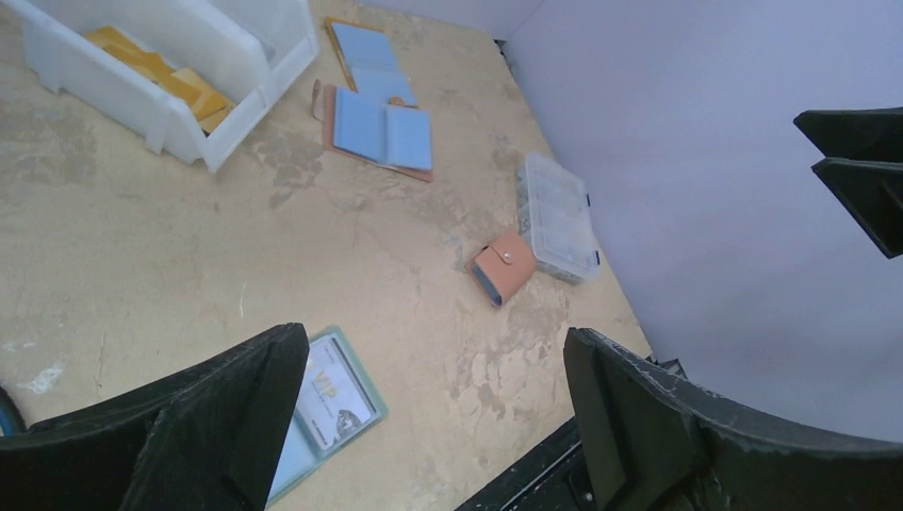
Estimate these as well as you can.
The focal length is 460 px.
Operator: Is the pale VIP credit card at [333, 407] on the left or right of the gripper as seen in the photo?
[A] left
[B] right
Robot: A
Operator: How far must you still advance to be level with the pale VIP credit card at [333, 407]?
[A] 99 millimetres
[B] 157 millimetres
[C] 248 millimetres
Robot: A
